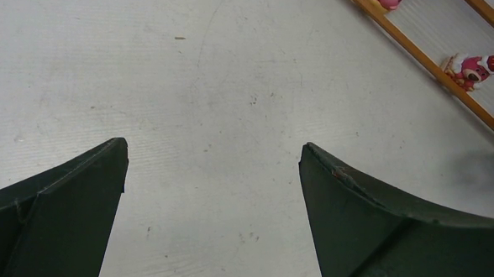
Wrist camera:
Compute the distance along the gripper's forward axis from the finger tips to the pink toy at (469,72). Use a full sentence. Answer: Along the gripper's pointing direction, the pink toy at (469,72) lies ahead of the fingertips by 24.1 centimeters.
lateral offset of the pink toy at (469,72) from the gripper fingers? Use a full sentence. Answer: Relative to the jaws, the side-to-side position of the pink toy at (469,72) is 33.2 centimeters right.
